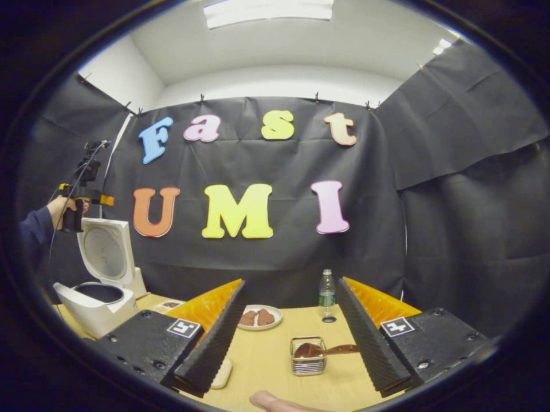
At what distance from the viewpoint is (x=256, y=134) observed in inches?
40.38

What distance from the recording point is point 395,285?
790 millimetres

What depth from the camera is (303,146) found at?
3.348ft

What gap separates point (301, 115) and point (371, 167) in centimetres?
60.1

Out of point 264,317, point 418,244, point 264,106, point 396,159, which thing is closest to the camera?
point 264,317

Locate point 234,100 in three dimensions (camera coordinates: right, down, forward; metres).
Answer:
(-0.300, -0.838, 1.064)

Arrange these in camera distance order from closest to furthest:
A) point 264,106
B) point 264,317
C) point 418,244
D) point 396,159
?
point 264,317 < point 418,244 < point 396,159 < point 264,106

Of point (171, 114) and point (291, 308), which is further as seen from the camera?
point (171, 114)

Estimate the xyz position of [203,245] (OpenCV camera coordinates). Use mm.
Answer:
(-366, 223, 866)

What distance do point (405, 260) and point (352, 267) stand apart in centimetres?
34.4

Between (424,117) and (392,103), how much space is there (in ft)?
1.16

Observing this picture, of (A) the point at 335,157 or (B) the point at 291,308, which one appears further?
(A) the point at 335,157

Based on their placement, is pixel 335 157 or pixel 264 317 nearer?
pixel 264 317

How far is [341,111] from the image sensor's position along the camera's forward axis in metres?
1.09

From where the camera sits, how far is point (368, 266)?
834 mm

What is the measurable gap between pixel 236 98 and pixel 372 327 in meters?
1.42

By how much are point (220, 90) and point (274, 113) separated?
0.59m

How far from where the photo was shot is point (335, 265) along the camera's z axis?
0.85 metres

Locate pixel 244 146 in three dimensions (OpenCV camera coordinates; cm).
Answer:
(-18.2, -38.8, 100.5)

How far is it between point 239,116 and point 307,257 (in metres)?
1.04

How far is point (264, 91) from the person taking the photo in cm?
117.6

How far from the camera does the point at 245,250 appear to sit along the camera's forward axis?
2.863ft

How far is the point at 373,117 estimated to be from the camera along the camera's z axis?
1.06 m
